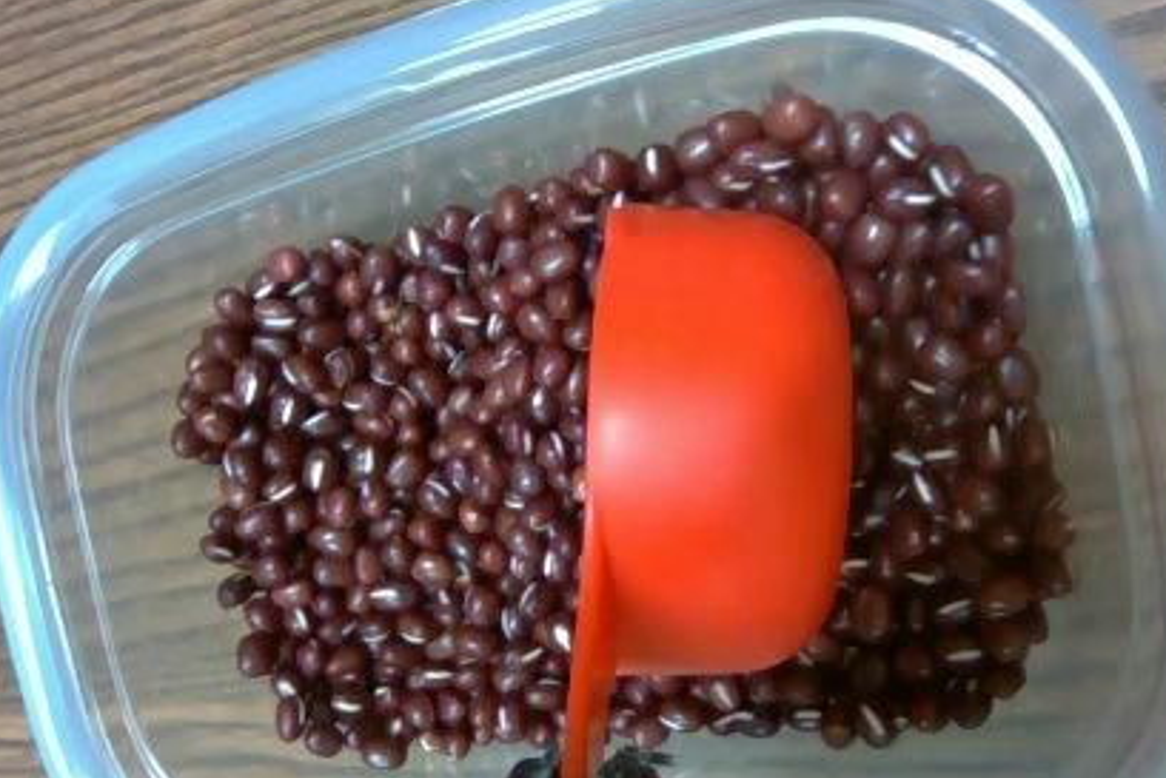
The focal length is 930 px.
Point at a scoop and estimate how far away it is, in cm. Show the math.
Pixel: (719, 363)
Edges: (582, 563), (832, 581)
Size in pixels = √((832 - 582)² + (581 - 563)²) = 251 px
Physical size ≈ 2.9 cm
Depth = focal length × physical size / size in pixels = 930 × 2.9 / 251 = 10.7 cm
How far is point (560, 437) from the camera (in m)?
0.141
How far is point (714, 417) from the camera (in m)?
0.098
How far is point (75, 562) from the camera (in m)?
0.139
